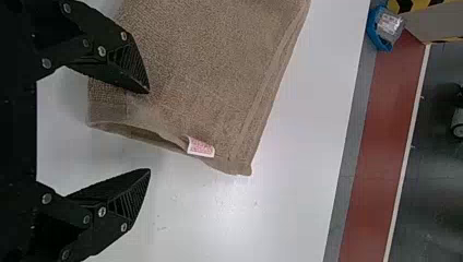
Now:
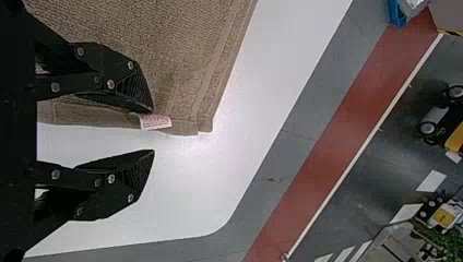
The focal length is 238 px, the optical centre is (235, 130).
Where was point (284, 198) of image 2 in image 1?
[343, 249]
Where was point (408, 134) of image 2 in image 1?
[444, 143]
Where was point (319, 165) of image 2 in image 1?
[366, 202]
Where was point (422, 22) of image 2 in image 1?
[406, 40]
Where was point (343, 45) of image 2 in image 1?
hidden
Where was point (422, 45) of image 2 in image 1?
[415, 60]
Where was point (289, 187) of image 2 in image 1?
[344, 234]
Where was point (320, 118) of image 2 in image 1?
[349, 154]
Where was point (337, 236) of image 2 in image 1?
out of view
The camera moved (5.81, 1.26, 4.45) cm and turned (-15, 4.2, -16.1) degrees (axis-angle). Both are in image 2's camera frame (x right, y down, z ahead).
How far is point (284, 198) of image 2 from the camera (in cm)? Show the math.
Same point in image 1: (343, 249)
Lens distortion: small
Without the rotation = (343, 249) rotated by (15, -4.2, 16.1) degrees = (289, 197)
Shift in x = 289 - 284 = 5 px, too small to triangulate
Estimated depth: about 212.3 cm
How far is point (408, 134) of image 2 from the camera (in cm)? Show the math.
Same point in image 1: (444, 143)
Lens distortion: small
Without the rotation = (444, 143) rotated by (15, -4.2, 16.1) degrees = (411, 134)
Shift in x = 411 - 408 = 3 px, too small to triangulate
Estimated depth: about 311.2 cm
